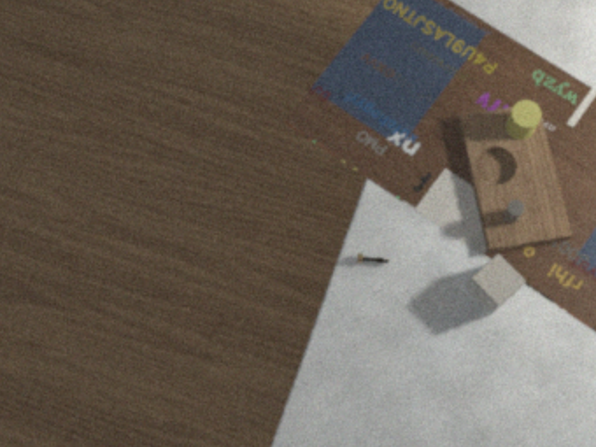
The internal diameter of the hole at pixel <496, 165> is 46 mm.
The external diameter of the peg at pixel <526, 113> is 33 mm.
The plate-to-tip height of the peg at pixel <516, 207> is 29 mm.
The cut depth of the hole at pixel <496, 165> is 12 mm.
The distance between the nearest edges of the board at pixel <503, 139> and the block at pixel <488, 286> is 13 mm.
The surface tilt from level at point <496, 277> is 0 deg.
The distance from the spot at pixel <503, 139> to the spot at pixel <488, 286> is 185 mm.
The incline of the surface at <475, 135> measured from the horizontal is 1 deg.
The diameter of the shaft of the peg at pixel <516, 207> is 18 mm.
